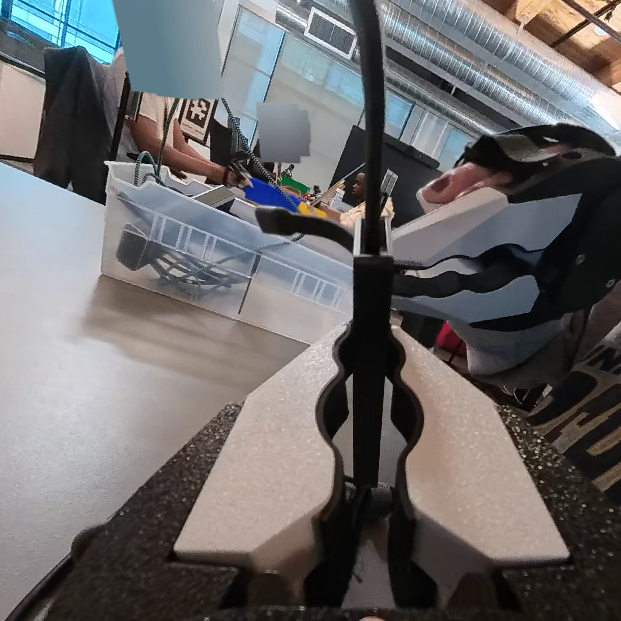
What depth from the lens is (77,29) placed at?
4.978 meters

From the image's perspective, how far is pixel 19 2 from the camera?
4.840 m

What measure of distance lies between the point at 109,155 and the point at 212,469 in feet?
7.025

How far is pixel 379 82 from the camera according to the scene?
0.083m

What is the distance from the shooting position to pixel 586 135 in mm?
194

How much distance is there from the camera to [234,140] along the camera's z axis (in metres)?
3.652

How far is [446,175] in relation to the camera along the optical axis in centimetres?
19.3

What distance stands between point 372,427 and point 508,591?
0.085 metres

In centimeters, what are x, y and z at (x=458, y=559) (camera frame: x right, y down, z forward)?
(2.5, 4.1, 5.8)

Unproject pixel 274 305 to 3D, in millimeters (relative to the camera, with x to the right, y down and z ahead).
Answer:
(-34, -2, 447)

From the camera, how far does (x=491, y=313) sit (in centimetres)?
19.4

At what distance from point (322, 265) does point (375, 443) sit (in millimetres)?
306

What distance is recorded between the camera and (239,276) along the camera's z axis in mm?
435

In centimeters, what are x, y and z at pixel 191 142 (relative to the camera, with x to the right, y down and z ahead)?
(-69.3, -99.4, 277.3)

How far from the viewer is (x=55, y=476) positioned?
18.3 cm
